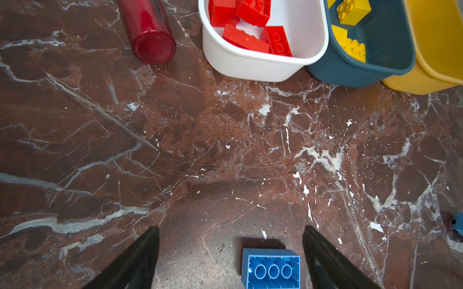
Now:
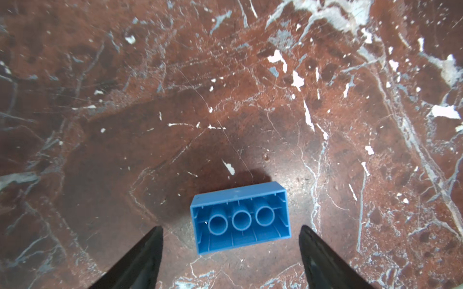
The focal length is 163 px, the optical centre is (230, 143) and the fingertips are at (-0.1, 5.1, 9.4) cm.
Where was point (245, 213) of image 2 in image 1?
[276, 267]
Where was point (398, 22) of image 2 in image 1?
[353, 173]
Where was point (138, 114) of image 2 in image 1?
[220, 187]
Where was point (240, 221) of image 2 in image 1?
[272, 272]
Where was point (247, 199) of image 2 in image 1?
[278, 257]
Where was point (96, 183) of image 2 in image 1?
[183, 226]
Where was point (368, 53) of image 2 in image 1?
[340, 185]
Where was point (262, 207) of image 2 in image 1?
[285, 265]
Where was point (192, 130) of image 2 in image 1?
[248, 204]
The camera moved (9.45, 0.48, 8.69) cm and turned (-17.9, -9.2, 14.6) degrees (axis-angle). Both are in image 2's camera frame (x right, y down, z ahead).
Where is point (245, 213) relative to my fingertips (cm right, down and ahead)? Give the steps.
Match in image 1: (276, 267)
Lens distortion: small
Without the rotation = (276, 267) rotated by (17.9, 9.2, -14.6) degrees = (318, 190)
Parallax in x = 318 - 245 = 73 px
Pixels from centre = 318 - 230 = 88 px
Depth = (focal length · move right - pixels from centre · move ahead) / parallax = (163 · 9.45 - 88 · 8.69) / 73 = (1540.35 - 764.72) / 73 = 775.63 / 73 = 10.6 cm
Right of the camera ≈ 1.0 cm
Down from the camera ≈ 4.2 cm
Offset = (right, down, depth) - fingertips = (1.0, 4.2, 10.6) - (-0.1, 5.1, 9.4) = (1.1, -0.9, 1.2) cm
Between the fingers? maybe
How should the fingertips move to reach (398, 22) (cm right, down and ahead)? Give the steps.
Match in image 1: (353, 173)
Lens distortion: small, but non-square pixels can throw off triangulation
Depth ≈ 13.0 cm
Right of the camera ≈ 13.5 cm
Down from the camera ≈ -9.1 cm
Offset = (right, down, depth) - fingertips = (13.5, -9.1, 13.0) - (-0.1, 5.1, 9.4) = (13.6, -14.2, 3.6) cm
Between the fingers? no
